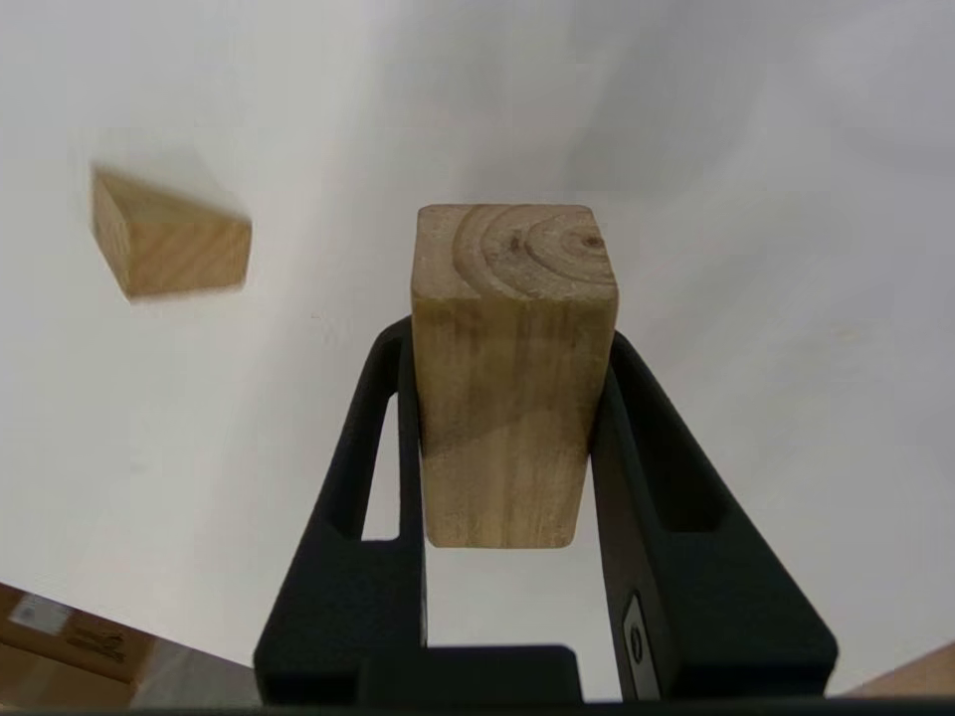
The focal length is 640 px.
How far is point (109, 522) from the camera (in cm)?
30.4
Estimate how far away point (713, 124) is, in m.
0.162
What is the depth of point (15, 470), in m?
0.289
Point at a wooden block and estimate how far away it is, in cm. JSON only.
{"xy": [512, 269], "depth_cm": 9.2}
